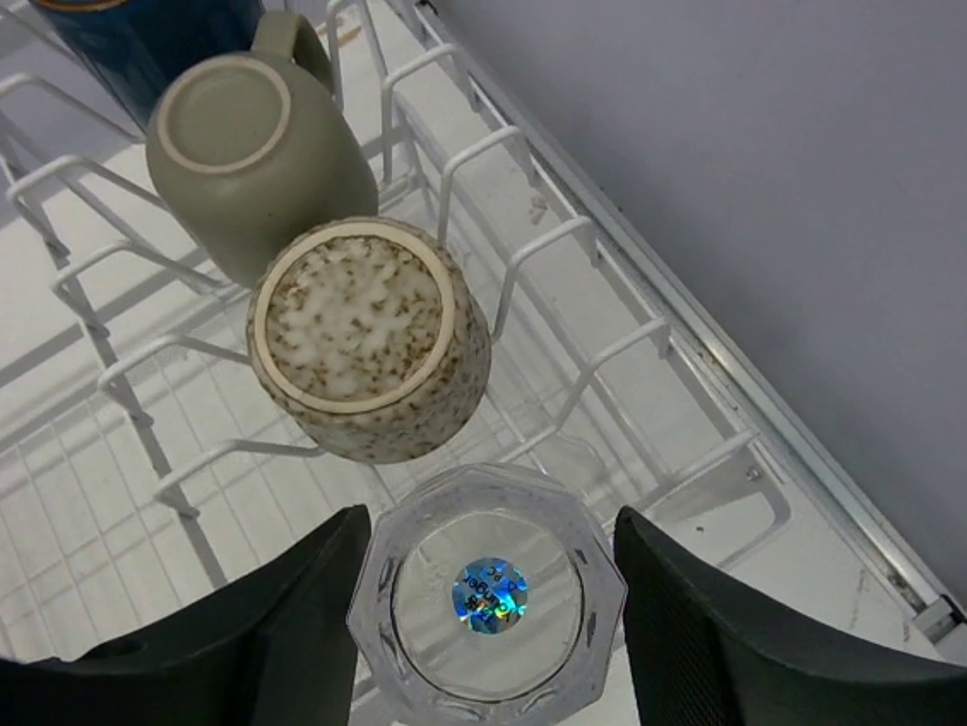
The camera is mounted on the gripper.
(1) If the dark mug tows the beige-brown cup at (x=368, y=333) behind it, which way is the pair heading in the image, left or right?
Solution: left
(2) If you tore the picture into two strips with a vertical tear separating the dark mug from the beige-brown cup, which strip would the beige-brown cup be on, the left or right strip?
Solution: right
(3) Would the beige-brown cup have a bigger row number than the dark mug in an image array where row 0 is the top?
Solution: yes
